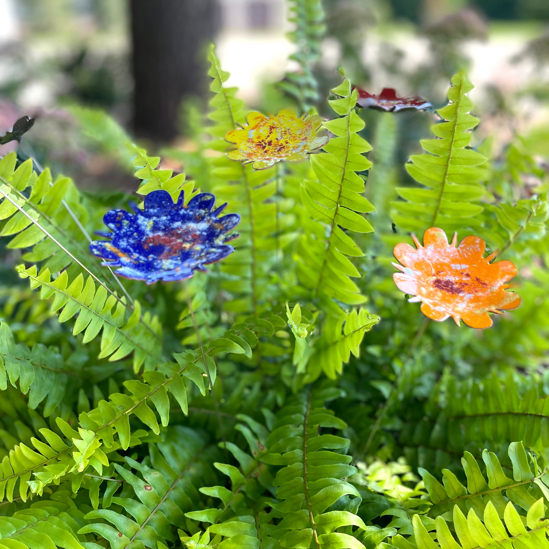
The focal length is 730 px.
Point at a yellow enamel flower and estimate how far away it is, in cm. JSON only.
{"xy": [276, 138], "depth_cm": 49.8}
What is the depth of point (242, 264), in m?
0.583
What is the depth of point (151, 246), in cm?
47.8
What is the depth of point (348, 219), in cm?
49.4
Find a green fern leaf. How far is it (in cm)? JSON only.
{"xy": [445, 172], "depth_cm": 52.2}
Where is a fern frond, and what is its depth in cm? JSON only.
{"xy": [247, 204], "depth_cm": 57.2}
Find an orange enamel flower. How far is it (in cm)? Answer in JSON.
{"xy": [455, 279], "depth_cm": 48.0}
